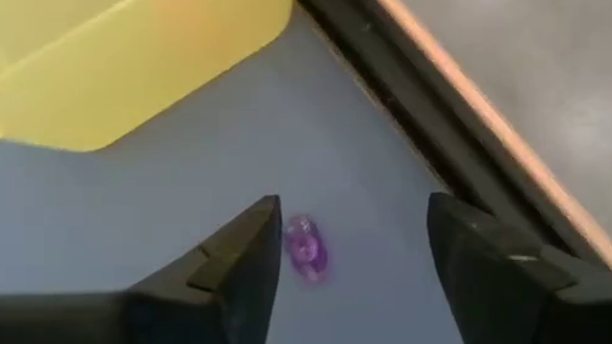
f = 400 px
The purple trinket has a width of 0.013 m.
End to end, the purple trinket spans about 0.025 m.
The camera is separated from the purple trinket by 0.146 m.
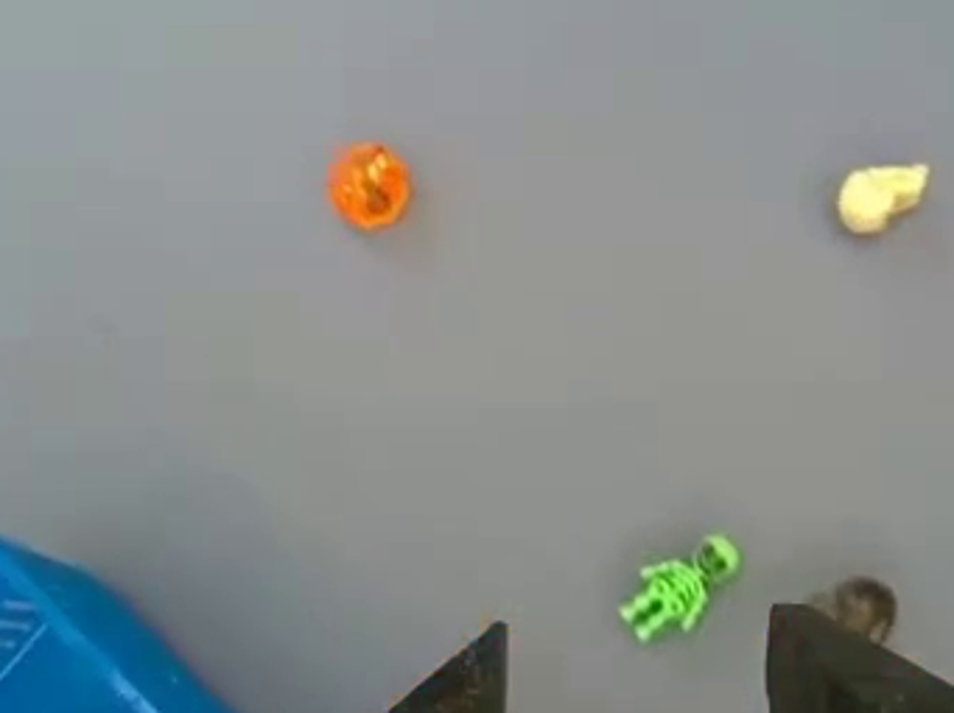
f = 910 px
The orange trinket has a width of 0.024 m.
The camera is separated from the green skeleton by 0.240 m.
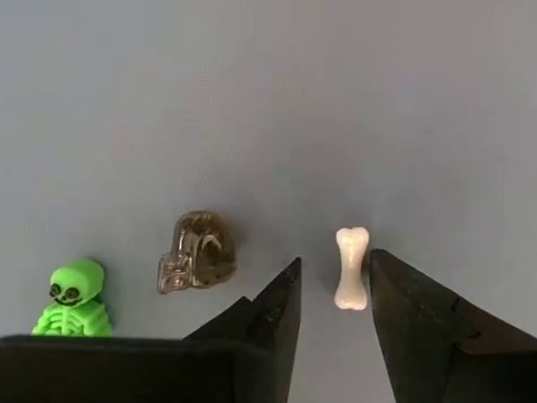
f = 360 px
The dark skull has a width of 0.020 m.
The camera is separated from the dark skull by 0.101 m.
